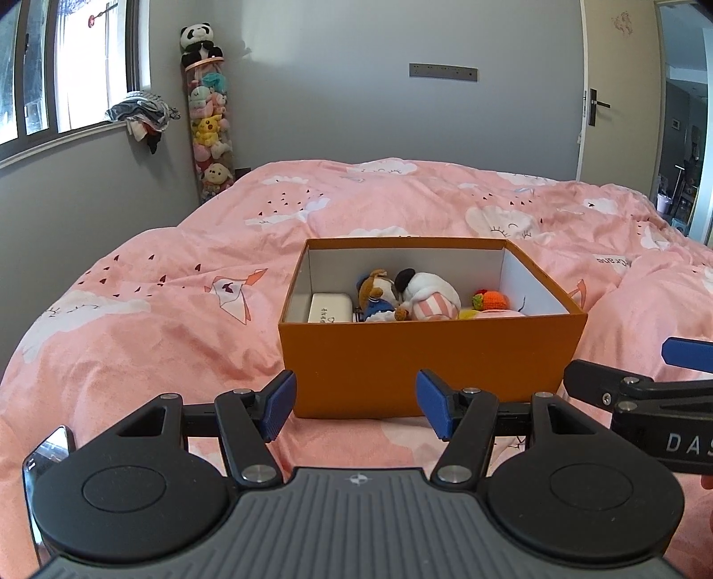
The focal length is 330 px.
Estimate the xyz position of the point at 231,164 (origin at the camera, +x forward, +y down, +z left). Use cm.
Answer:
(199.7, -90.0, 85.6)

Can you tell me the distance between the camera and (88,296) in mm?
407

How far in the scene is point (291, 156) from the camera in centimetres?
203.6

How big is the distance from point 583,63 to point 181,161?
2.725 meters

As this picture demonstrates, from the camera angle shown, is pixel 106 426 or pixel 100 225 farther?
pixel 100 225

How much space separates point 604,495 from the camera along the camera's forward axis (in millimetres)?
43

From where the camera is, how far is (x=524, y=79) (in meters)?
1.568

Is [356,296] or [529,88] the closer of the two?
[356,296]

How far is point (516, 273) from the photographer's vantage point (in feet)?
1.418

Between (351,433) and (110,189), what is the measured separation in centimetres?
164.3

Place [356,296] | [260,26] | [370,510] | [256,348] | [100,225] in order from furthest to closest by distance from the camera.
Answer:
[260,26], [100,225], [356,296], [256,348], [370,510]

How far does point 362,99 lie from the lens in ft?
5.935

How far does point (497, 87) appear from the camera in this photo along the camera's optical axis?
1.642 metres

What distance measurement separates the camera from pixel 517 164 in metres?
1.869

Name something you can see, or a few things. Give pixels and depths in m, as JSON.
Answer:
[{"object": "orange box", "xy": [428, 356], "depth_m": 0.282}, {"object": "bed", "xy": [156, 321], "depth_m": 0.311}]

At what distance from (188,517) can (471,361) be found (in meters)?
0.278

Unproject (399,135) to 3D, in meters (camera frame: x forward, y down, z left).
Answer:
(1.902, -1.018, -0.262)

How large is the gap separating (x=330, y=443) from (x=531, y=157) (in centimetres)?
219.2
